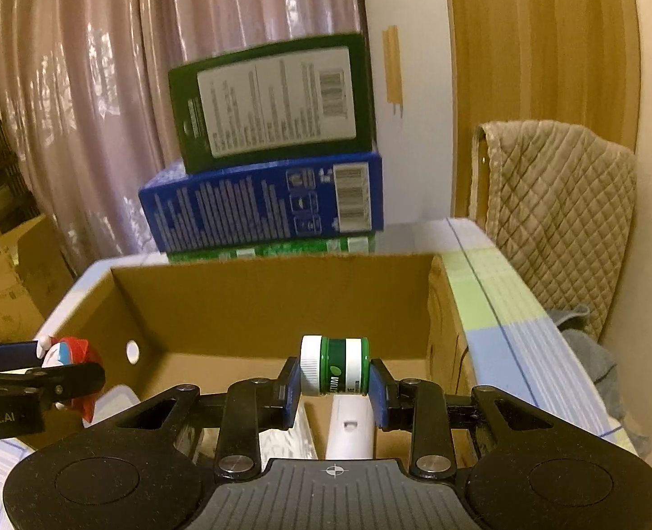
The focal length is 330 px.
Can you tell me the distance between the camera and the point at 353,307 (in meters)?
0.30

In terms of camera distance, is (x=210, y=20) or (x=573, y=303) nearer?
(x=573, y=303)

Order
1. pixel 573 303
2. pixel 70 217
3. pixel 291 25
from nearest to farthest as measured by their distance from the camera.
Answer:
pixel 573 303 < pixel 291 25 < pixel 70 217

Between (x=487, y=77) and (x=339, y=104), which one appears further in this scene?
(x=487, y=77)

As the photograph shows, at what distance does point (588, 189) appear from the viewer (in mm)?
499

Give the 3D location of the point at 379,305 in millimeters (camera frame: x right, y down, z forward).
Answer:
(48, 36, 297)

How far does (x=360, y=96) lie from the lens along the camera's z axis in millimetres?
297

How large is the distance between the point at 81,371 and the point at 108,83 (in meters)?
1.51

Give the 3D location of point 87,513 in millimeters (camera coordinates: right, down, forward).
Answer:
(-40, 40, 33)

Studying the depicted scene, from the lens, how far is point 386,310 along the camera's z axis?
0.30m

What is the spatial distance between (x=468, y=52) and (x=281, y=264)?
0.47 meters

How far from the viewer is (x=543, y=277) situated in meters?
0.57

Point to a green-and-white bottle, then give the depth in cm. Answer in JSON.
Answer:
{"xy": [335, 365], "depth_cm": 13.6}

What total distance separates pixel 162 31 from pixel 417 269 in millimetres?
1379

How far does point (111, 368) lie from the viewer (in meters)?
0.30

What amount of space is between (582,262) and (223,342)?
2.256 ft

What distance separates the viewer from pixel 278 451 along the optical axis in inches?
9.09

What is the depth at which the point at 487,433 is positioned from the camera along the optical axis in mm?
65
